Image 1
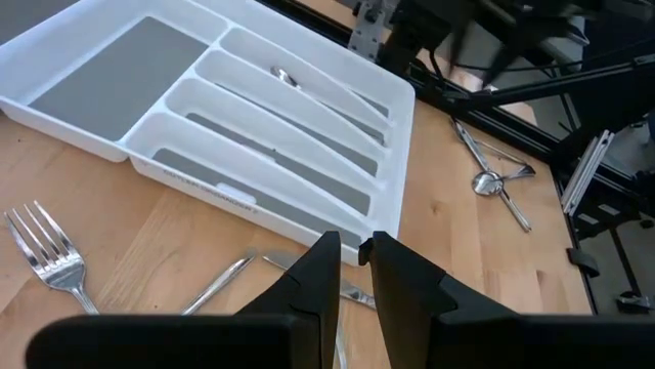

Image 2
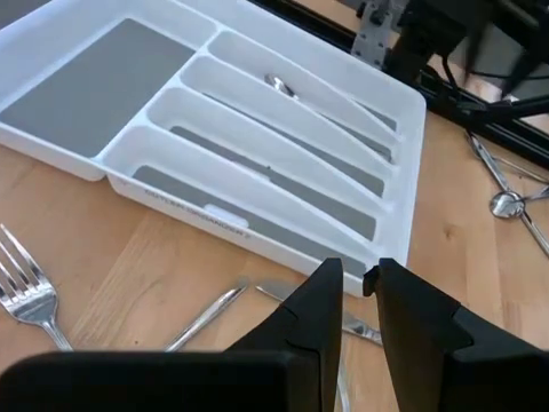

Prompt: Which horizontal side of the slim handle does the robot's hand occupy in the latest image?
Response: right

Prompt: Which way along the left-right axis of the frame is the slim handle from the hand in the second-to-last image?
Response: left

